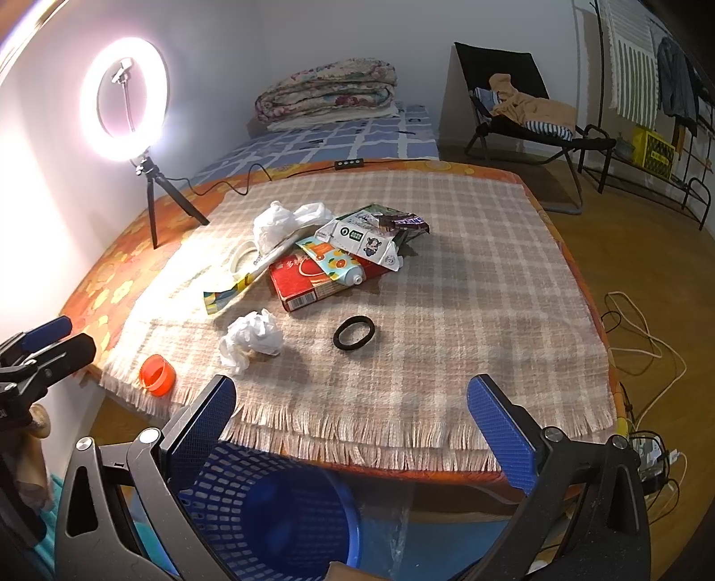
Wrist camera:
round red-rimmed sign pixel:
No round red-rimmed sign visible.
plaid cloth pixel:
(447, 277)
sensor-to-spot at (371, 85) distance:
103 cm.
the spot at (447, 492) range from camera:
38 cm.
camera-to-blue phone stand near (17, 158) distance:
Not in frame.
